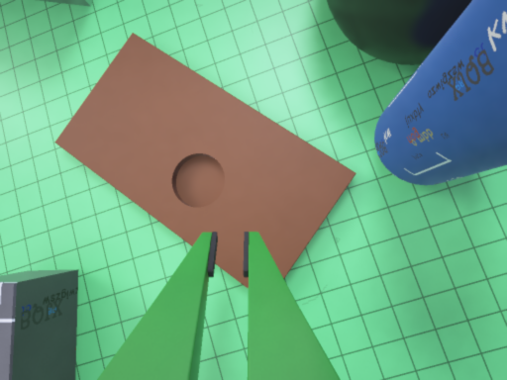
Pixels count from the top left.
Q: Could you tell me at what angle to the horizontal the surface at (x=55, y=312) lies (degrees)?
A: 90 degrees.
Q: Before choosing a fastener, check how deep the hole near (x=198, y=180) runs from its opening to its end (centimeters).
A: 0.7 cm.
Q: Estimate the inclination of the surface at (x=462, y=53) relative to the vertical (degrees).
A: 0 degrees.
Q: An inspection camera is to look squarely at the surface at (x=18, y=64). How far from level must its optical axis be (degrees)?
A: 90 degrees.
